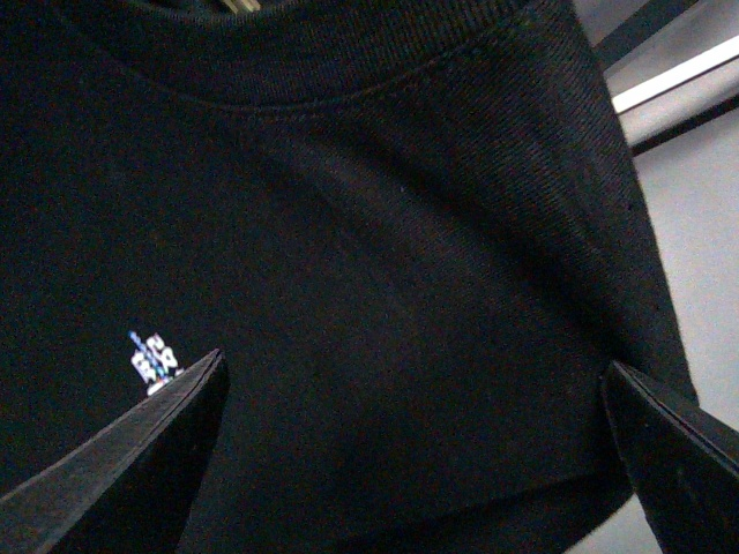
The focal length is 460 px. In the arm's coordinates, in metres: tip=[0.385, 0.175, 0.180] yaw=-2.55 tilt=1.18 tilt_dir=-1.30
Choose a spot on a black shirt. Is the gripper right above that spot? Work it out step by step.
Black shirt: pixel (381, 231)
Where the gripper would land: (311, 417)
Error right in the picture ~ -0.016 m (as if seen from straight overhead; perspective puts the point's pixel right of the landing spot)
Error up in the picture ~ 0.029 m
Picture right, in the arm's axes = (cos(yaw), sin(yaw)) = (cos(-2.55), sin(-2.55)) = (-0.830, -0.558)
Picture up, in the arm's axes = (-sin(yaw), cos(yaw)) = (0.558, -0.830)
Move = error right * picture right + error up * picture up = -0.016 * (-0.830, -0.558) + 0.029 * (0.558, -0.830) = (0.029, -0.015) m
New position = tip + move = (0.385, 0.175) + (0.029, -0.015) = (0.414, 0.160) m
Distance to move = sqrt(0.029**2 + (-0.015)**2) = 0.033 m
Lined up (within 0.02 m)? 0.033 >= 0.02, so no
